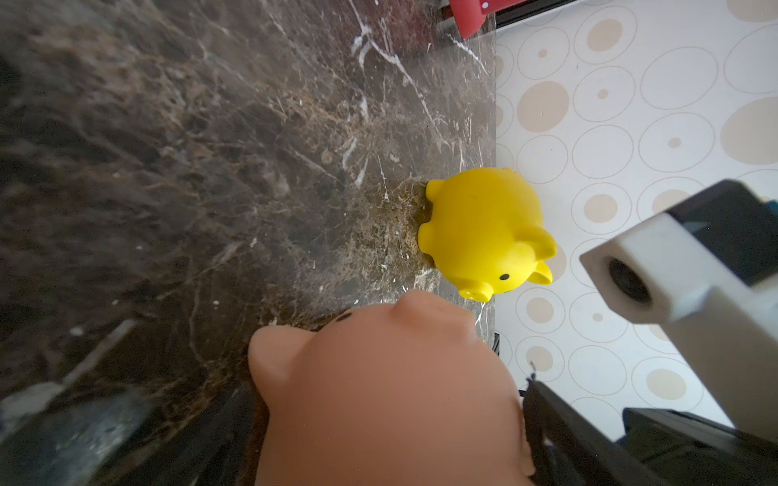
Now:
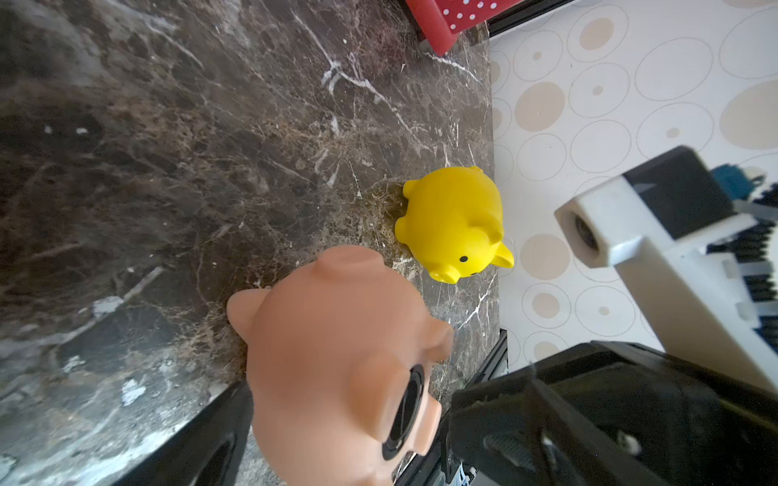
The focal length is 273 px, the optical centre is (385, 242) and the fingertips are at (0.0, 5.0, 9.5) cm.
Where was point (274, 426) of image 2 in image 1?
out of view
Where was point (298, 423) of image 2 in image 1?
out of view
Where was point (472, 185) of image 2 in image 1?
[515, 192]
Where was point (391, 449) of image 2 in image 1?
out of view
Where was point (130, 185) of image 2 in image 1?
[76, 184]
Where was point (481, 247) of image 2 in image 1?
[525, 264]
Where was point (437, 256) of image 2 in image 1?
[472, 272]
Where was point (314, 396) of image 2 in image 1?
out of view
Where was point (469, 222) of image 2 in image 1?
[515, 236]
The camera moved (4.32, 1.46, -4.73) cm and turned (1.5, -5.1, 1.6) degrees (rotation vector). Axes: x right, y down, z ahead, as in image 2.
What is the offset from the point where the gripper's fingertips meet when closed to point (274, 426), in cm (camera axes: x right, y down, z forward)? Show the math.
In image 1: out of view, so can't triangulate
Depth by eye ~ 11.0 cm
Right of the camera ~ -4.5 cm
Down from the camera ~ 7.0 cm
From the fingertips = (right, down, depth) - fingertips = (-4.5, 7.0, 11.0) - (0.0, 5.0, 9.5) = (-4.5, 2.0, 1.5) cm
Between the fingers? no
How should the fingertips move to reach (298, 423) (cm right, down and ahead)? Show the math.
In image 1: out of view, so can't triangulate
Depth by eye ~ 10.7 cm
Right of the camera ~ -3.4 cm
Down from the camera ~ 6.6 cm
From the fingertips = (right, down, depth) - fingertips = (-3.4, 6.6, 10.7) - (0.0, 5.0, 9.5) = (-3.4, 1.6, 1.2) cm
Between the fingers? no
